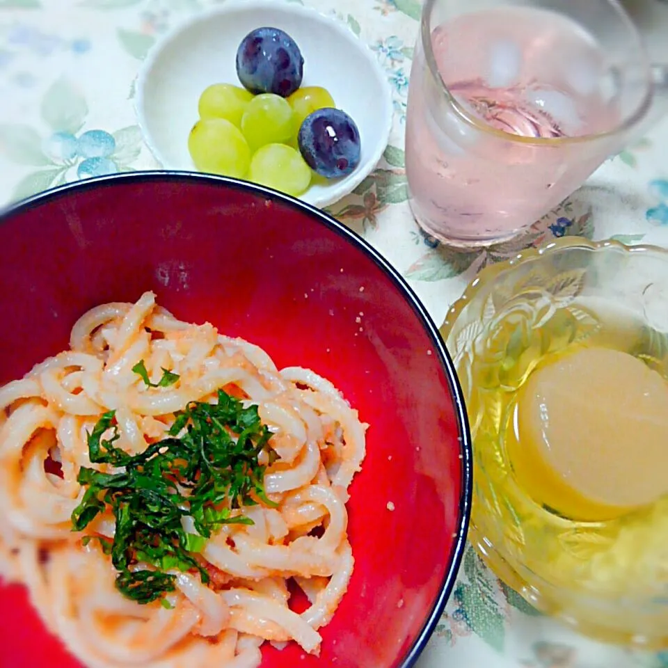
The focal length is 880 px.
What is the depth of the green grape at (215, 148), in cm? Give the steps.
Edge pixels: (188, 148), (249, 148)
True size ≈ 2.5 cm
Size in the image = 249 - 188 = 61 px
Distance = focal length × true size / size in the image = 880 × 2.5 / 61 = 36.1 cm
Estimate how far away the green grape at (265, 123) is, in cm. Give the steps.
Edge pixels: (254, 96), (254, 152)
True size ≈ 2.3 cm
Size in the image = 152 - 96 = 56 px
Distance = focal length × true size / size in the image = 880 × 2.3 / 56 = 36.1 cm
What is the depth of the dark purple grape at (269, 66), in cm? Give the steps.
Edge pixels: (269, 27), (269, 93)
True size ≈ 2.8 cm
Size in the image = 93 - 27 = 66 px
Distance = focal length × true size / size in the image = 880 × 2.8 / 66 = 37.3 cm
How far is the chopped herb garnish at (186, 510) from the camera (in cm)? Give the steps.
Edge pixels: (204, 401), (204, 583)
True size ≈ 6.1 cm
Size in the image = 583 - 401 = 182 px
Distance = focal length × true size / size in the image = 880 × 6.1 / 182 = 29.5 cm
